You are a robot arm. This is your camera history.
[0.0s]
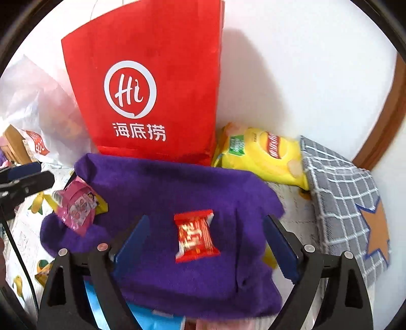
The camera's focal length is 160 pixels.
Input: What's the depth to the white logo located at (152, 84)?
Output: around 6.0 in
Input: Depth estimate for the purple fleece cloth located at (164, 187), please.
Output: around 9.9 in
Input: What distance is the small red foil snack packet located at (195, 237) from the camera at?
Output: around 7.1 in
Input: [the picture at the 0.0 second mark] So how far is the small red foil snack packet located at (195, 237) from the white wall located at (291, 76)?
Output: around 12.6 in
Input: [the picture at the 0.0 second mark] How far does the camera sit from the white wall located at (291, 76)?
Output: around 8.7 in
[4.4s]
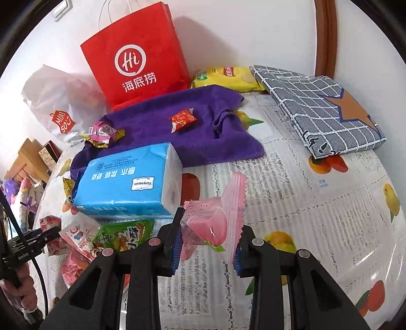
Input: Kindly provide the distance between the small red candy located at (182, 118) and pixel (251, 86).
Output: around 7.9 in
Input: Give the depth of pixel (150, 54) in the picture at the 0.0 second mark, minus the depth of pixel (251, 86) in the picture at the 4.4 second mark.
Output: -8.3 in
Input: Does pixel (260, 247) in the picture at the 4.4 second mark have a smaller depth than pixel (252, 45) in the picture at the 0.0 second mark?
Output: yes
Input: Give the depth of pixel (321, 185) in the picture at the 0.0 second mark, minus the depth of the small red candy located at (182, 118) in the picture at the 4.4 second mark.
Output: -2.8 in
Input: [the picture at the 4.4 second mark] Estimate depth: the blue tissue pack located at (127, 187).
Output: around 6.2 in
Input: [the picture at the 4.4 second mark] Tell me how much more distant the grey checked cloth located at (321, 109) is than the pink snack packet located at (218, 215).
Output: around 6.1 in
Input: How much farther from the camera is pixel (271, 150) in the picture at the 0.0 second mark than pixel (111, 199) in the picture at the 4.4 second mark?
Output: 4.4 in
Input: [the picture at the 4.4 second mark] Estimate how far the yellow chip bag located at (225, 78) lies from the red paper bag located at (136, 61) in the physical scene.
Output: around 8.8 in
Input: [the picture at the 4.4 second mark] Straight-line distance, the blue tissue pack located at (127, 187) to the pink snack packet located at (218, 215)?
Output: around 4.6 in
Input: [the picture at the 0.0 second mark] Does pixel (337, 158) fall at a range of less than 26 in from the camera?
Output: yes
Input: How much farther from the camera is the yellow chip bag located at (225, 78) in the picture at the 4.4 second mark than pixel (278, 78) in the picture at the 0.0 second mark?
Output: 4.3 in
